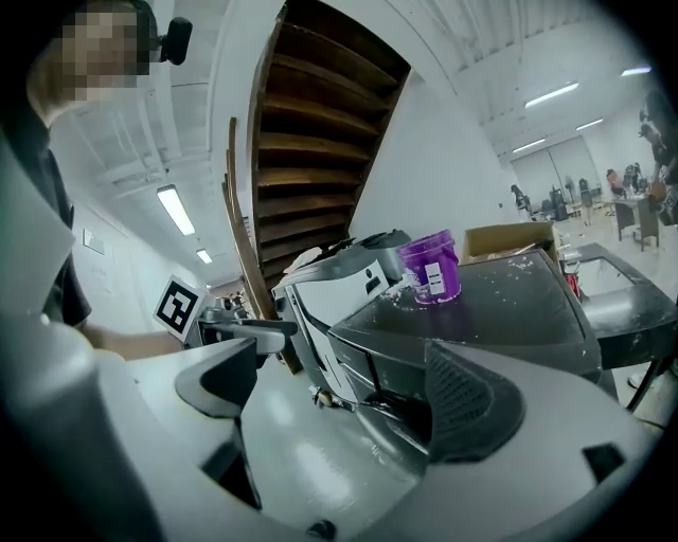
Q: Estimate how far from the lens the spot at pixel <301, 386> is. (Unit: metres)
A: 1.33 m.
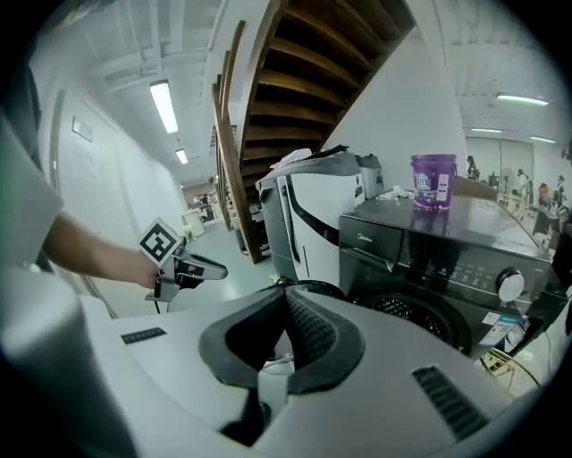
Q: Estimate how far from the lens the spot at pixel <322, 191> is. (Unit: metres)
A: 0.63 m.
